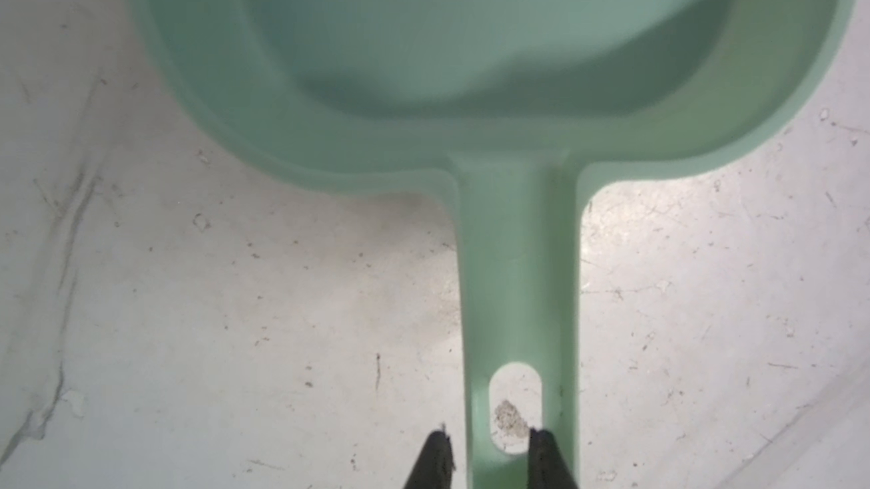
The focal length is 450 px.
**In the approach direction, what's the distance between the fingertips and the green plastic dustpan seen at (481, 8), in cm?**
Something like 5.8 centimetres.

